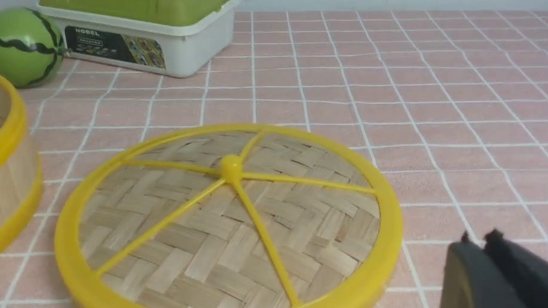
Estimate, in the real 3D scene, the distance from the point at 10,267 to the point at 31,117. In inches, please.
Answer:
8 in.
Find how much deeper the point at 516,8 is than the point at 376,230 in this image. In inches, please.
Answer:
17 in.
Quick one: the point at 31,117 nearer the lens than the point at 10,267?
Answer:
Nope.
